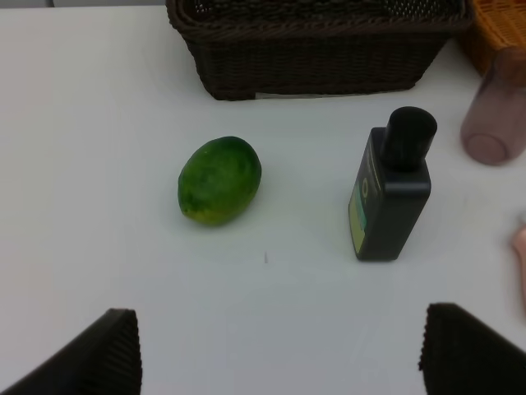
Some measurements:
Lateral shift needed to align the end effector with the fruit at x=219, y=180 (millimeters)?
Roughly 39 millimeters to the left for the fruit at x=219, y=180.
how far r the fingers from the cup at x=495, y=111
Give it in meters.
0.403 meters from the fingertips.
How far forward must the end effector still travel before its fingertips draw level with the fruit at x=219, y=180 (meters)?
0.265 meters from the fingertips.
